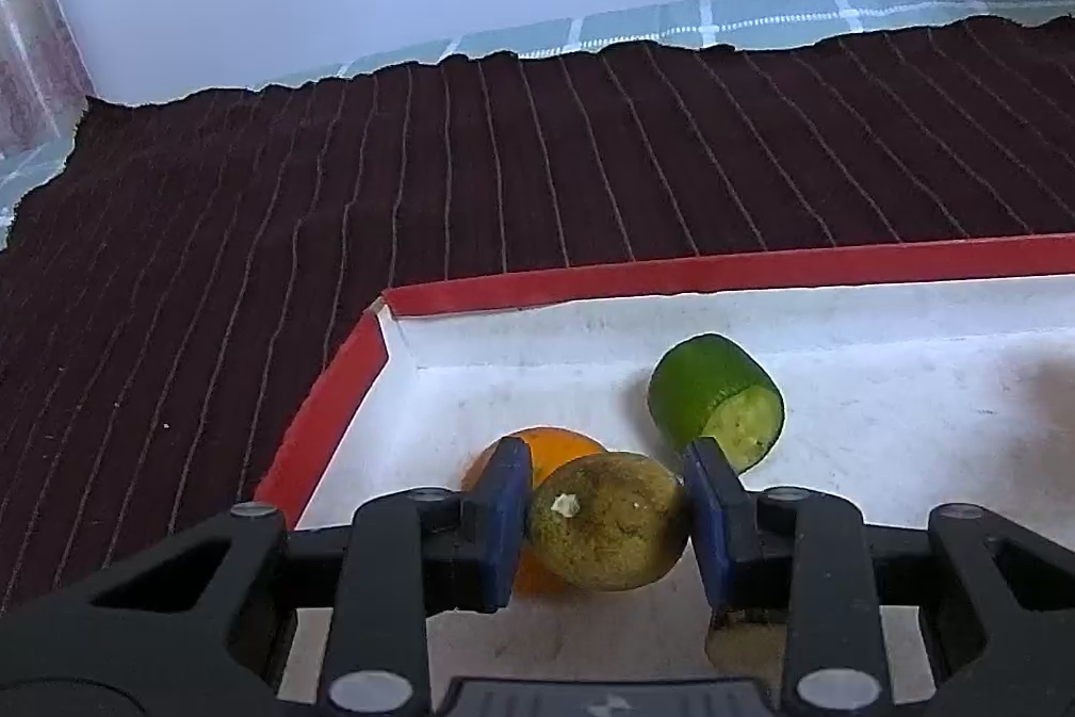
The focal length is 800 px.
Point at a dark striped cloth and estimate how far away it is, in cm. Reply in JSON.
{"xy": [120, 372], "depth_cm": 29.5}
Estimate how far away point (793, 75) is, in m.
0.394
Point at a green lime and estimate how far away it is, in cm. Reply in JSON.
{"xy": [706, 386], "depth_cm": 19.8}
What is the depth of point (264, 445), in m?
0.248
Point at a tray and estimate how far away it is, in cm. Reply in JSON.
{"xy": [984, 372], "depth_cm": 21.5}
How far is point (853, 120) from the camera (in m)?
0.349
